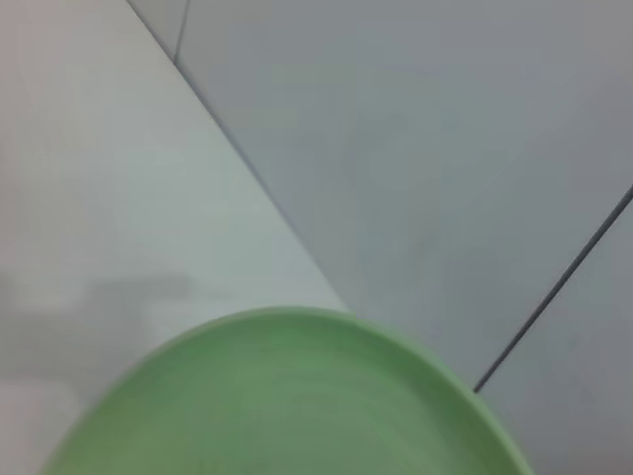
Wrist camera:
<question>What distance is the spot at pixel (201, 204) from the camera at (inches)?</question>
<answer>Its depth is about 23.6 in.</answer>
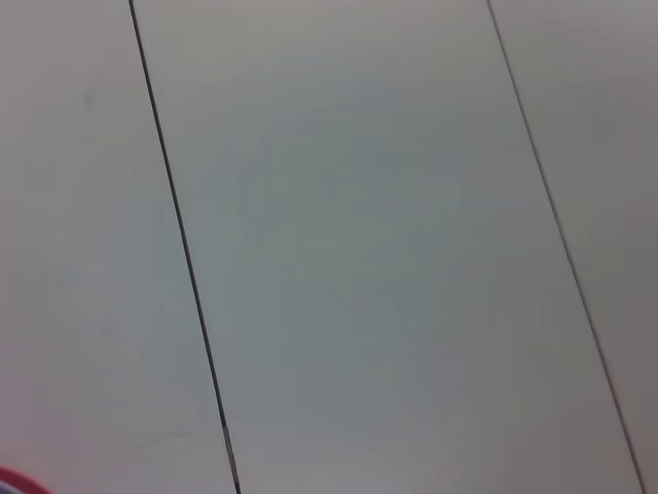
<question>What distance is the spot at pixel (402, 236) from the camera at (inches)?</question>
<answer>Its depth is about 20.6 in.</answer>
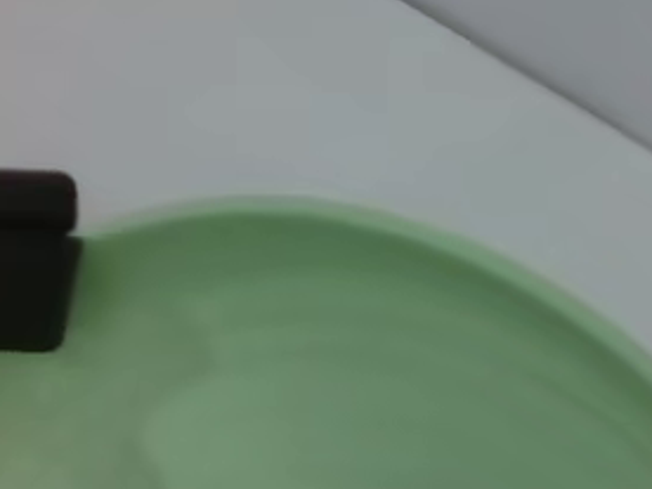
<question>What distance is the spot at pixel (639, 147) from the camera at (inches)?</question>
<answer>Its depth is about 21.3 in.</answer>
